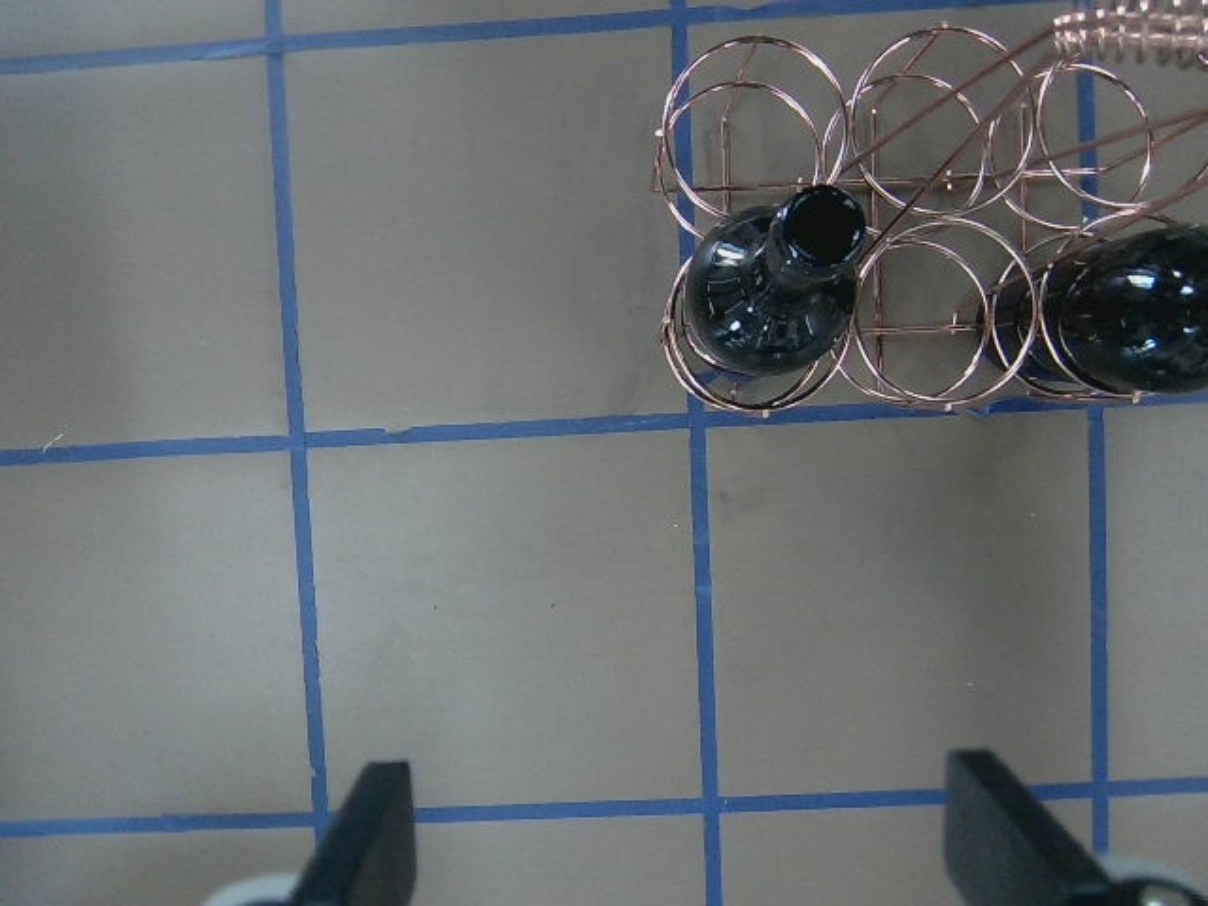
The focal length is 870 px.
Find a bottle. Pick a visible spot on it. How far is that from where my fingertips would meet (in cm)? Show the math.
Where the fingertips would meet: at (674, 775), depth ≈ 16.0 cm
Bottle: at (789, 325), depth ≈ 34.5 cm
Forward = object depth - fingertip depth = 34.5 - 16.0 = 18.5 cm
Right of the fingertips ≈ 5.8 cm
Down from the fingertips ≈ -10.8 cm
Straight-line distance = √(forward² + right² + down²) = √(18.5² + 5.8² + (-10.8)²) = 22.2 cm
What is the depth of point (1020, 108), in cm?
51.0
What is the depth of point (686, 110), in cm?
51.7
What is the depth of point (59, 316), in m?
0.533
